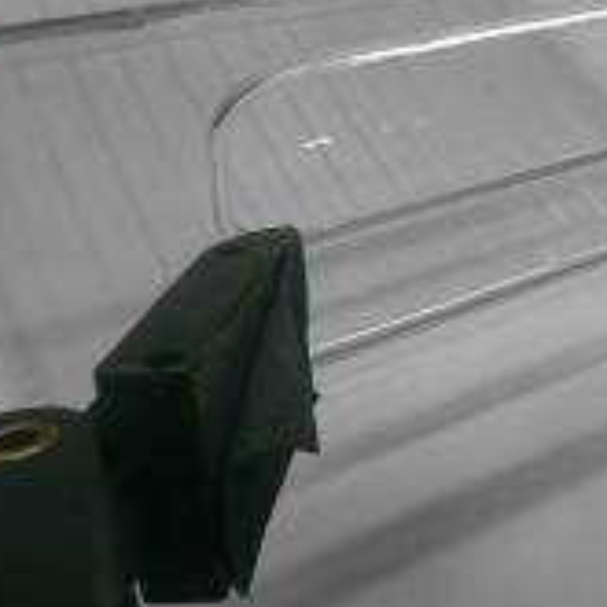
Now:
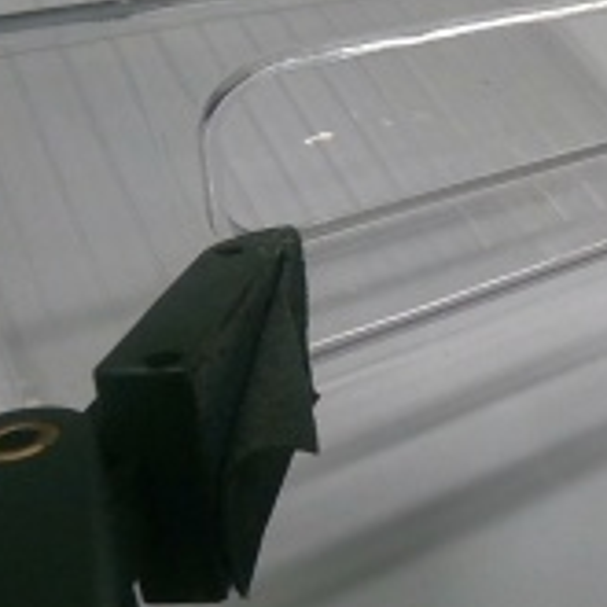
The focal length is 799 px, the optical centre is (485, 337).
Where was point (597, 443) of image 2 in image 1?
[598, 446]
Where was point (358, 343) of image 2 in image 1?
[362, 347]
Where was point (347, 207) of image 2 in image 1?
[350, 212]
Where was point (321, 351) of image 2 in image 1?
[325, 355]
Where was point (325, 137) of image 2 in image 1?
[326, 142]
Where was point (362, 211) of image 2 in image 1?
[364, 216]
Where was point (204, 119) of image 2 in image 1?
[214, 126]
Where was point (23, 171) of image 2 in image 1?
[34, 177]
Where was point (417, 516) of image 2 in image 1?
[419, 519]
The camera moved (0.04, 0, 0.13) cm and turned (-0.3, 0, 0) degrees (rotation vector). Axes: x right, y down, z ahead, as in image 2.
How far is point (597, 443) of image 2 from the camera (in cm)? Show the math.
Match in image 1: (598, 446)
Lens distortion: small
Corrected for the turn = (598, 446) rotated by (0.3, 0, 0) degrees = (598, 442)
Shift in x = 598 - 597 = 1 px, too small to triangulate
Depth by eye: about 15.1 cm
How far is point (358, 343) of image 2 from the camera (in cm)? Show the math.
Match in image 1: (362, 347)
Lens distortion: small
Corrected for the turn = (362, 347) rotated by (0.3, 0, 0) degrees = (362, 343)
Shift in x = 362 - 358 = 4 px, too small to triangulate
Depth by eye: about 15.2 cm
